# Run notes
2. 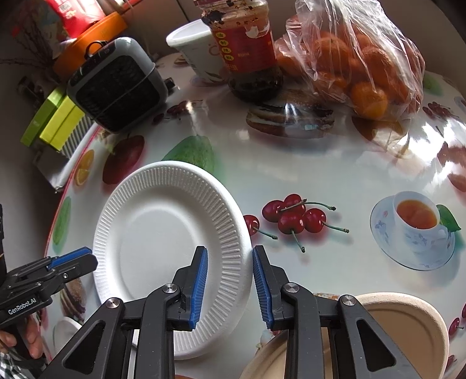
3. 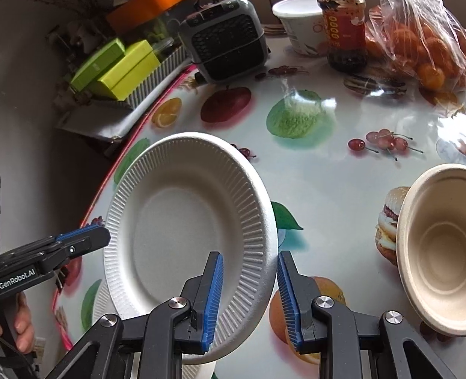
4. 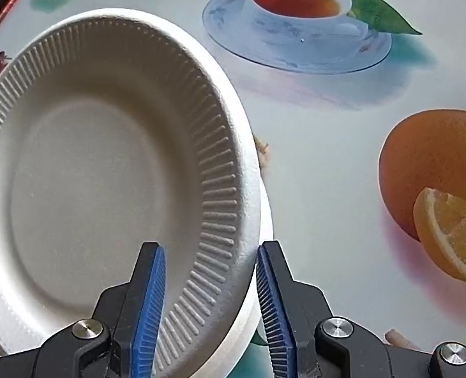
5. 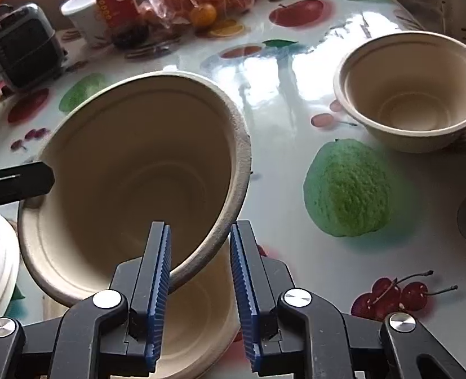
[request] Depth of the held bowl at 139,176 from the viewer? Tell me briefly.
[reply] Roughly 20.6 centimeters from the viewpoint.
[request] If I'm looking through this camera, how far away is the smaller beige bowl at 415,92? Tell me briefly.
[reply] Maybe 27.4 centimeters.
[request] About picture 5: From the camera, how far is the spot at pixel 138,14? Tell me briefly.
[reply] It's about 48.8 centimeters away.
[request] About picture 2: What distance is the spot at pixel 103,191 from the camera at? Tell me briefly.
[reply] The depth is 22.0 centimeters.
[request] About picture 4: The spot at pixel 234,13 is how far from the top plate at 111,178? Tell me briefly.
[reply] Roughly 12.3 centimeters in a straight line.
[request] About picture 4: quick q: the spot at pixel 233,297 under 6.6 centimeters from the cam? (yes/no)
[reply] No.
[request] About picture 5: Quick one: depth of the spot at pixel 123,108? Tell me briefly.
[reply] That's 19.2 centimeters.
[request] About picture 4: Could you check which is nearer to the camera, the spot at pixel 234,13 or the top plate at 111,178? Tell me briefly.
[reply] The top plate at 111,178 is closer to the camera.
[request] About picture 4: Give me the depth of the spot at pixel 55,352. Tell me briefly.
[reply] 7.1 centimeters.
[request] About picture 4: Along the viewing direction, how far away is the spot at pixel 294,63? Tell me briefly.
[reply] Roughly 18.9 centimeters from the viewpoint.
